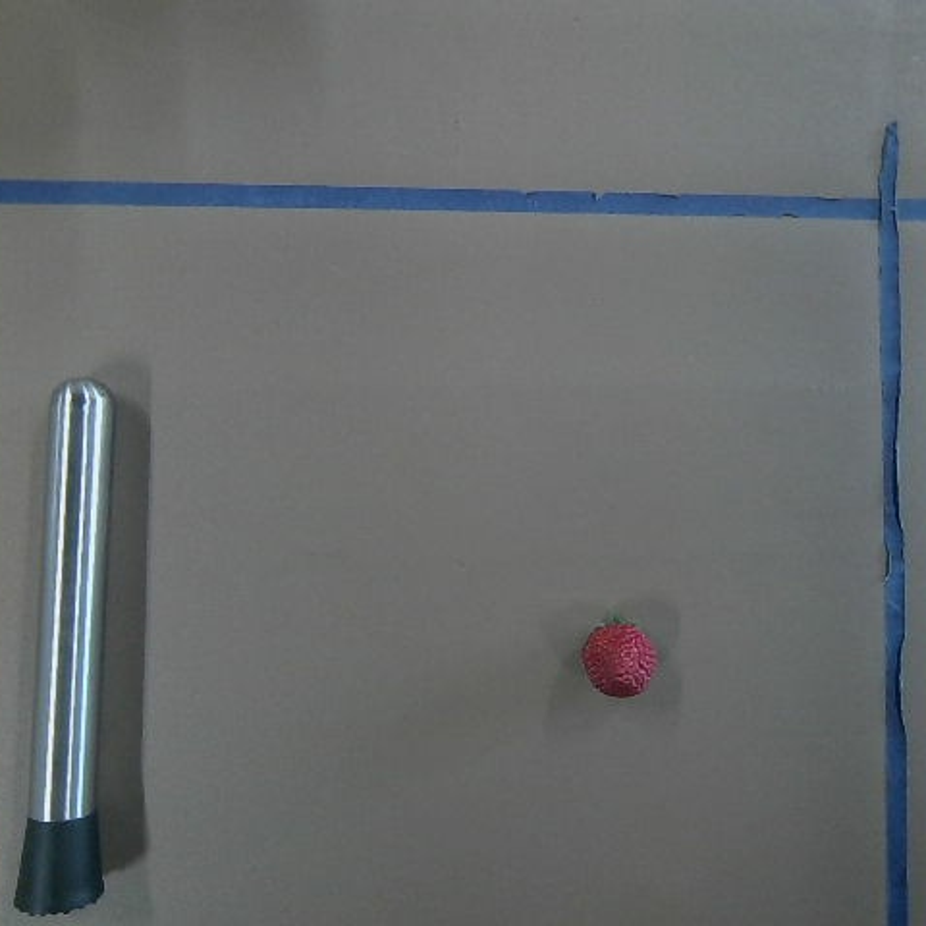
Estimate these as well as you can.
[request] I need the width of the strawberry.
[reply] 3.0 cm, roughly.
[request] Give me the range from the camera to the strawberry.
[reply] Roughly 36.4 cm from the viewpoint.
